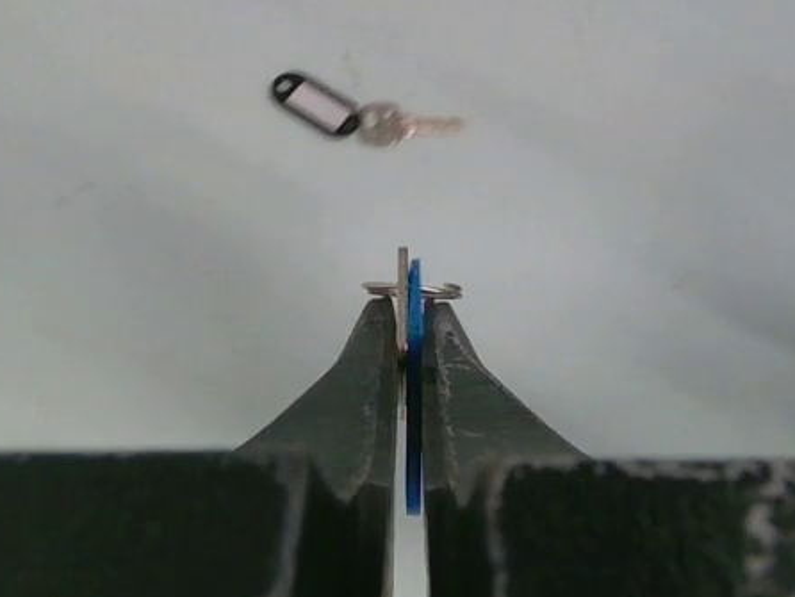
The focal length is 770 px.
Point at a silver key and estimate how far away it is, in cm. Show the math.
Pixel: (387, 125)
Edges: (360, 124), (464, 124)
Apparent size = 464 - 360 = 104 px
True size ≈ 5.2 cm
Distance = focal length · true size / apparent size = 770 · 5.2 / 104 = 38.5 cm
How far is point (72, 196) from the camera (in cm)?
34.1
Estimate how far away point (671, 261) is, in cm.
37.5
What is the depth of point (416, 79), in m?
0.394
